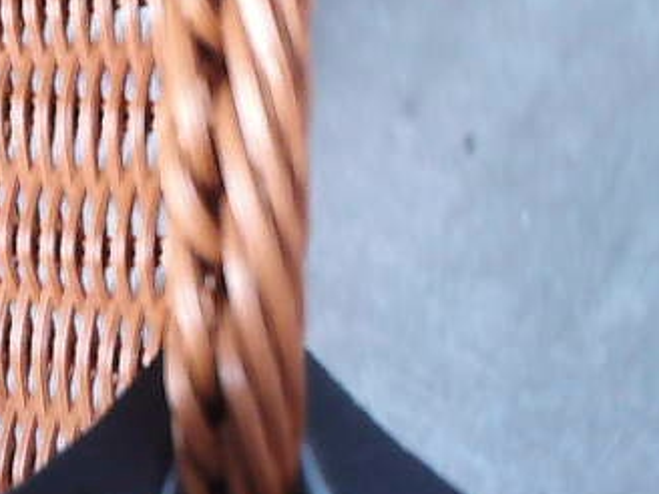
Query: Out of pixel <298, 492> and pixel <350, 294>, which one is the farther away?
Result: pixel <350, 294>
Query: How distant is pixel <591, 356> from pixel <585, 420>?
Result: roughly 1.9 cm
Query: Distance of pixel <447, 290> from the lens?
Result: roughly 30.5 cm
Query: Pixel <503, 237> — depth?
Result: roughly 30.3 cm
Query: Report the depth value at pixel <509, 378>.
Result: roughly 29.7 cm
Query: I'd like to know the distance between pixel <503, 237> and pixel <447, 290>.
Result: roughly 2.5 cm
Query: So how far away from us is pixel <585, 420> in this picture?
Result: roughly 29.0 cm
